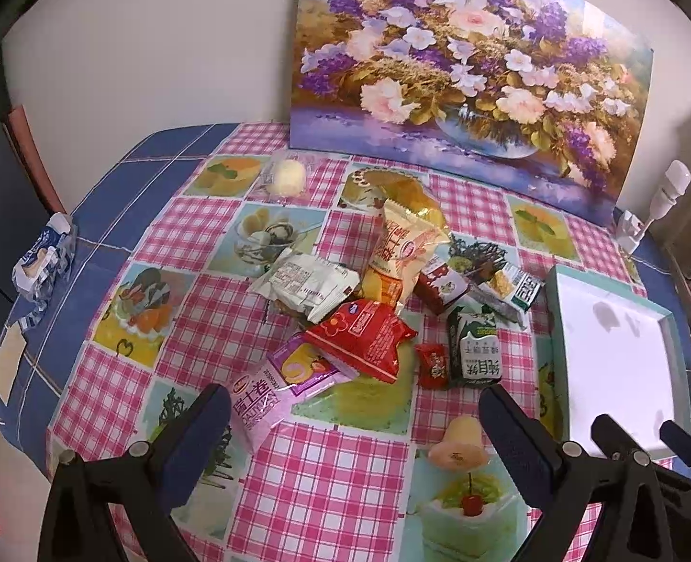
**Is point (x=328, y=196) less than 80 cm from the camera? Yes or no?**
Yes.

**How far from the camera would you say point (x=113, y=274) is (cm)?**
30.5 cm.

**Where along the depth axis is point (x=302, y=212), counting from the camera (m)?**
0.361 m.

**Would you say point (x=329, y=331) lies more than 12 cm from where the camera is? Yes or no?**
Yes.

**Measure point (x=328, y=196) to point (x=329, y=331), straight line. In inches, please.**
8.8 in.

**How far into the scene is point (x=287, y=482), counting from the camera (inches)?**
7.3 in.

